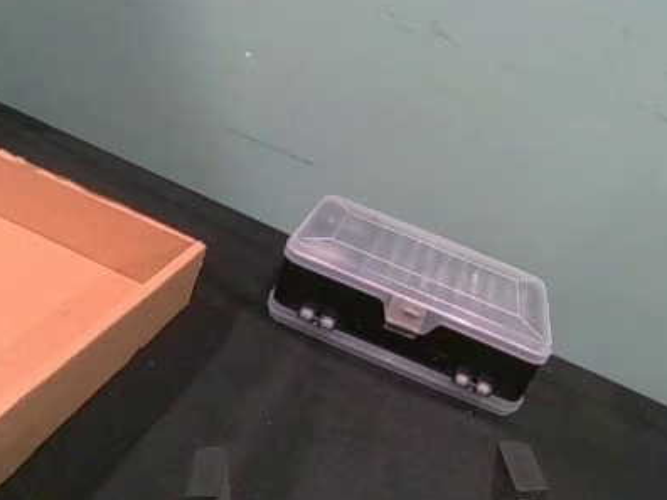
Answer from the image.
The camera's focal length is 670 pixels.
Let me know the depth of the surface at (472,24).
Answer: About 63.9 cm
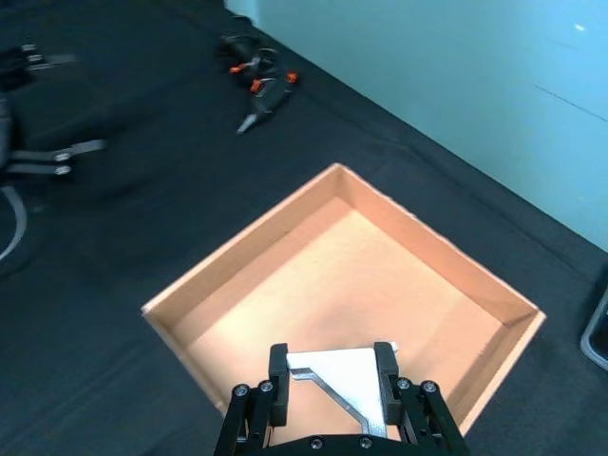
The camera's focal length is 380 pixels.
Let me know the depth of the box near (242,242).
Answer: About 29.6 cm
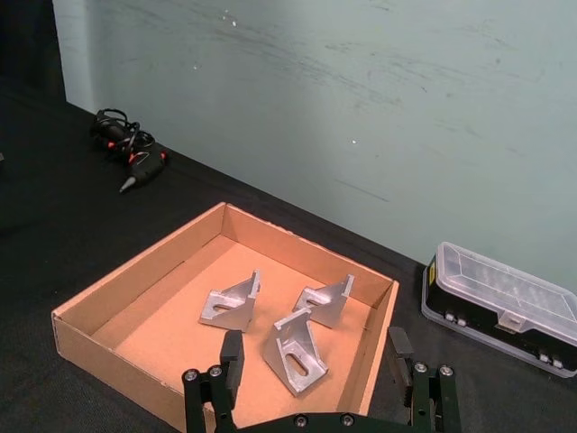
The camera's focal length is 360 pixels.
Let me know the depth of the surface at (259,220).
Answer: About 37.6 cm
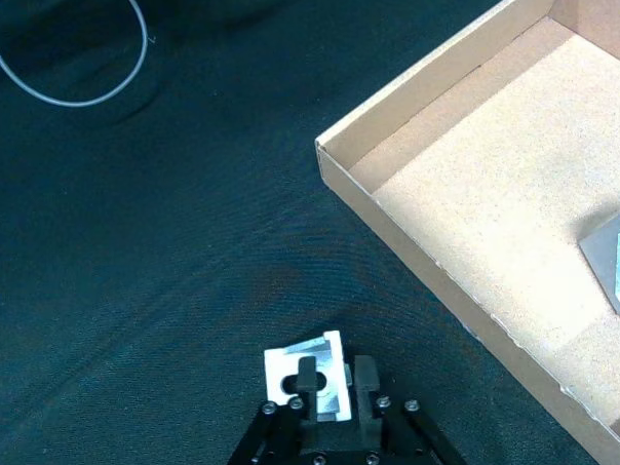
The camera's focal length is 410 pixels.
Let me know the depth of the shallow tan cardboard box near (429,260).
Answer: About 18.5 cm
